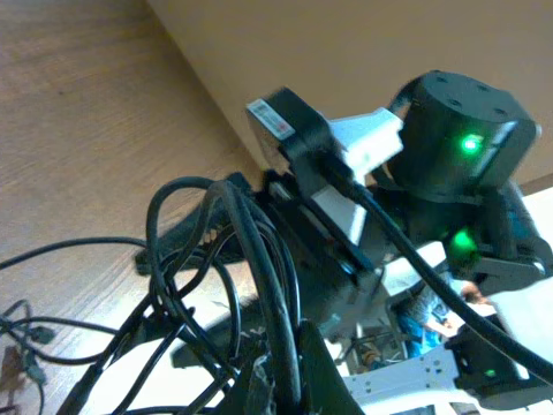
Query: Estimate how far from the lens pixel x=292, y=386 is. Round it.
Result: ~7 cm
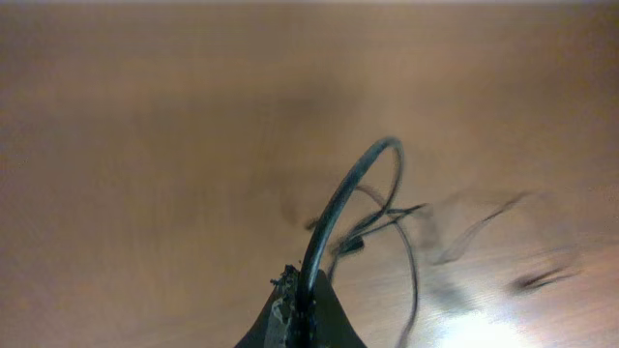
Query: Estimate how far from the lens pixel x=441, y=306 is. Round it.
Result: ~34 cm
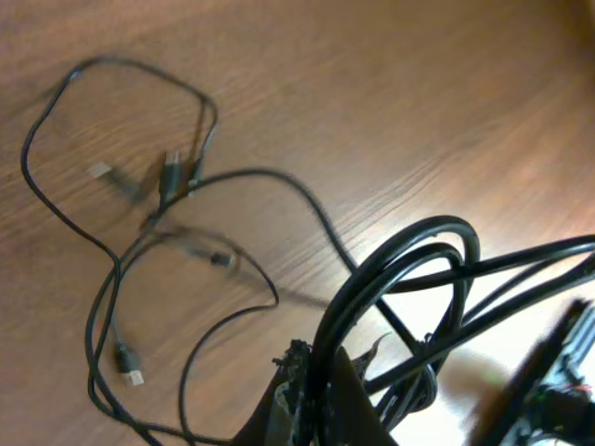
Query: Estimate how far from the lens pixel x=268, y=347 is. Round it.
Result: ~39 cm
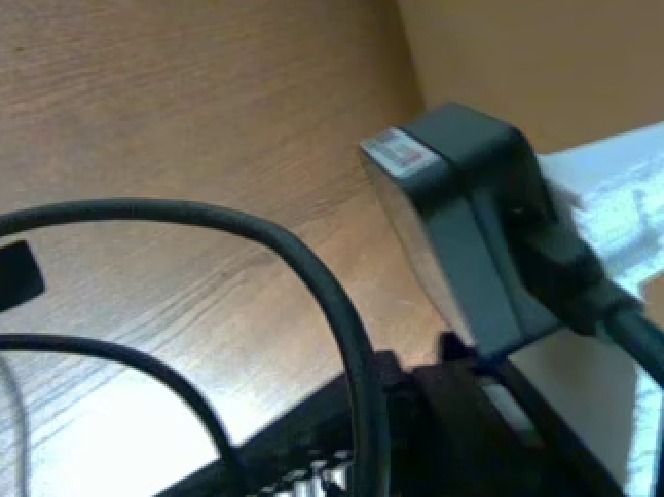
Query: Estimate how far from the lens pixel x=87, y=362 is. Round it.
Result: ~43 cm
